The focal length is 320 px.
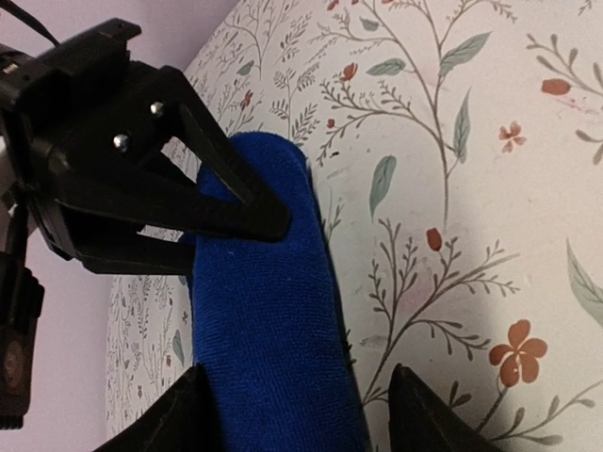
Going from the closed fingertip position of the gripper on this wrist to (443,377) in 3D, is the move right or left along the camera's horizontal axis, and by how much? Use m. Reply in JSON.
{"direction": "right", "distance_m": 0.046}

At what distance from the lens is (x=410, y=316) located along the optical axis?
0.103m

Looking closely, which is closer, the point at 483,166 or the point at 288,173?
the point at 483,166

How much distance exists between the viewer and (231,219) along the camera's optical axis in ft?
0.342

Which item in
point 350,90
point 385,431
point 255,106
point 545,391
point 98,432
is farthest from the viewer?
point 98,432

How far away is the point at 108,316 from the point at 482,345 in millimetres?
569

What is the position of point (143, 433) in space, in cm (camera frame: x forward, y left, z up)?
(5.5, 3.4, -4.7)

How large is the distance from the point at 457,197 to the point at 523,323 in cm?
4.7

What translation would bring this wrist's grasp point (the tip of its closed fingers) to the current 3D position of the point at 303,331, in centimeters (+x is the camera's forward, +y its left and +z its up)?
(0.4, -0.1, 1.7)

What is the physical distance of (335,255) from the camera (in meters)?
0.136

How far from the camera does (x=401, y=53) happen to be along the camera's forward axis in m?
0.135

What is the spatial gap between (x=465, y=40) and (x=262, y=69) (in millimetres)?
177

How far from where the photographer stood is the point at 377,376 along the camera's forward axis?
10.5 centimetres

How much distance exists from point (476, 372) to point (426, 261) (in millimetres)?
41

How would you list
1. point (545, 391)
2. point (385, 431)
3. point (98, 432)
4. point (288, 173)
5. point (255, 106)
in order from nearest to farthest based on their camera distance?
point (545, 391)
point (385, 431)
point (288, 173)
point (255, 106)
point (98, 432)

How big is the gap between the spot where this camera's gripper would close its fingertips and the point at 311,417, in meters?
0.013

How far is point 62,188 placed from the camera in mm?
79

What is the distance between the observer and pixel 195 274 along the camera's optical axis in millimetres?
112

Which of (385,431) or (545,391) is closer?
(545,391)

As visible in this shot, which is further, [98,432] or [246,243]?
[98,432]

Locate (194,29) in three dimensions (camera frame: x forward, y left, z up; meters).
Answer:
(0.465, 0.179, 0.329)

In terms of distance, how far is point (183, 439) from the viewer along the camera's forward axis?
0.227 feet

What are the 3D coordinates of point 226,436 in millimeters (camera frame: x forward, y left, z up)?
(78, 21, -63)

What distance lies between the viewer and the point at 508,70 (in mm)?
93

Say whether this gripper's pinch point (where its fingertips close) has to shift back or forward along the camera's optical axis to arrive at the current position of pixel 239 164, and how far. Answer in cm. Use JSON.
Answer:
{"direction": "forward", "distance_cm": 2.2}

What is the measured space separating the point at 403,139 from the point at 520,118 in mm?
49

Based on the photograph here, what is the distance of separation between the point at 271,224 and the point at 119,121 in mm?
64
